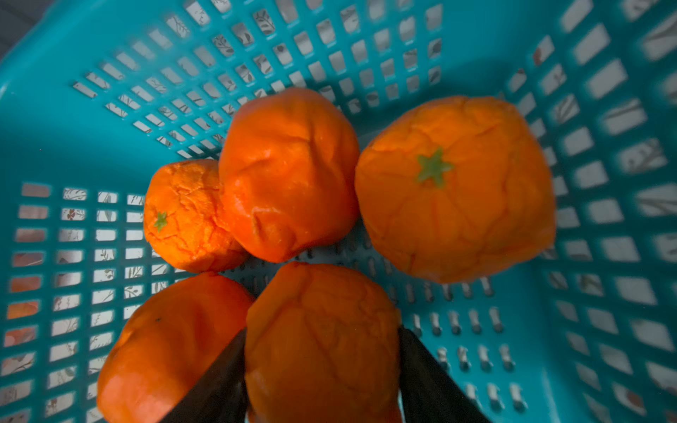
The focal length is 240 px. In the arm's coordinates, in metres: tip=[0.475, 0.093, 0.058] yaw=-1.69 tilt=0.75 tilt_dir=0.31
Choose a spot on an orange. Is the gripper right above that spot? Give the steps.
Orange: at (455, 178)
Spot straight below the gripper: (329, 343)
Offset right in the image ≈ 0.047 m
Offset up in the image ≈ 0.054 m
Image right, in the arm's axes = (cos(yaw), sin(yaw)) = (cos(-1.69), sin(-1.69)) = (-0.119, -0.993)
Image up, in the arm's axes = (-sin(yaw), cos(yaw)) = (0.993, -0.119)
Move = offset right × image right + offset up × image up = 0.047 × (-0.119, -0.993) + 0.054 × (0.993, -0.119) = (0.048, -0.053) m
New position = tip + move = (0.475, 0.093) + (0.048, -0.053) = (0.523, 0.040) m
Length of the move = √(0.048² + (-0.053)²) = 0.072 m
Lined up (within 0.02 m)? 0.072 ≥ 0.02, so no
